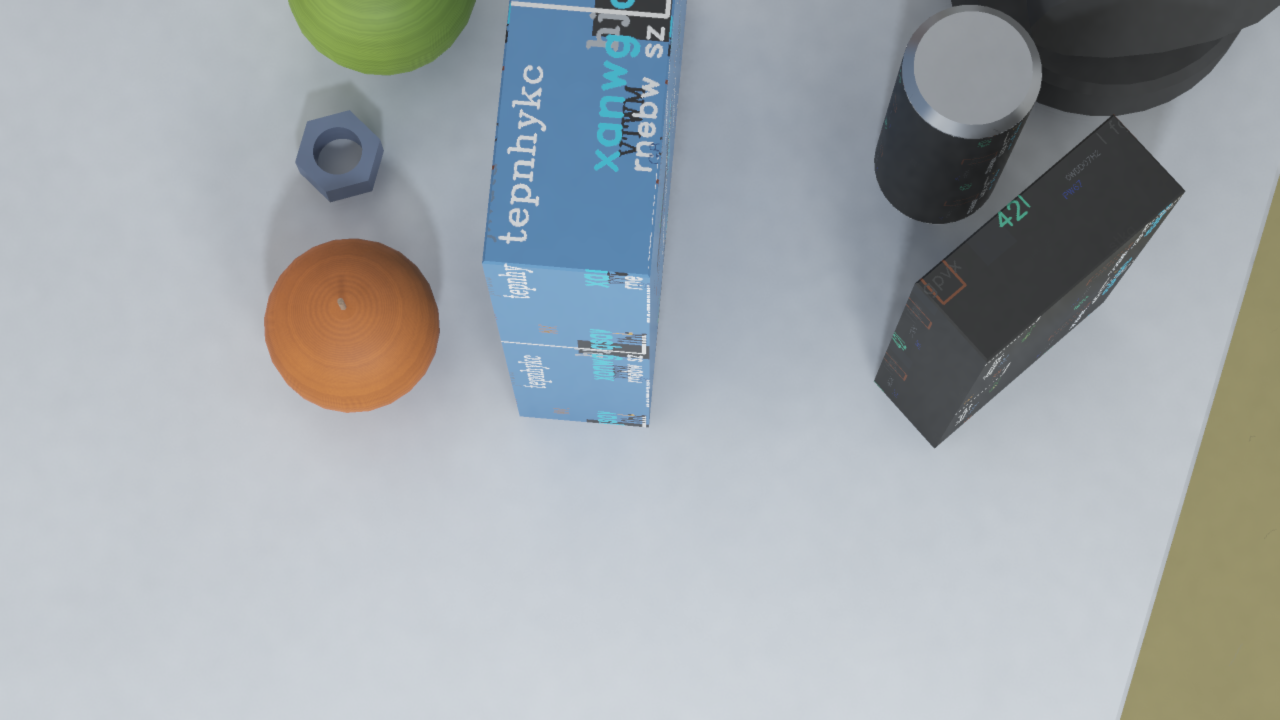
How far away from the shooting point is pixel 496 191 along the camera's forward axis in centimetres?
85.8

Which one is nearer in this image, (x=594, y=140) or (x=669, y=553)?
(x=594, y=140)

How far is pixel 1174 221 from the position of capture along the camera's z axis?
112.8cm

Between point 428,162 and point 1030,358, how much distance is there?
0.27 m

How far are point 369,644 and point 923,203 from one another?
0.29 metres

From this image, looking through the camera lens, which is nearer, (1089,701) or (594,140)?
(594,140)

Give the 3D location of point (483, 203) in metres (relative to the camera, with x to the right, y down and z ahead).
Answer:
(-0.067, -0.067, 1.130)

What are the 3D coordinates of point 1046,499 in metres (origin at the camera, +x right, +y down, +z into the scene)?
(0.169, 0.058, 1.103)

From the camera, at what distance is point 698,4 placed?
1.15 meters

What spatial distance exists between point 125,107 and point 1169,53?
1.454 feet

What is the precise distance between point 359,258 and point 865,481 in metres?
0.23

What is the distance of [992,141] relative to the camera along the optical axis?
1.01 m

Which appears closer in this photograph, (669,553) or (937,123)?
(937,123)

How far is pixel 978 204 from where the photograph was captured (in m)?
1.11

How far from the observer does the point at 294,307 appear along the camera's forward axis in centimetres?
105.8

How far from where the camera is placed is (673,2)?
2.859ft

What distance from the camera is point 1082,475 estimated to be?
1.11 m
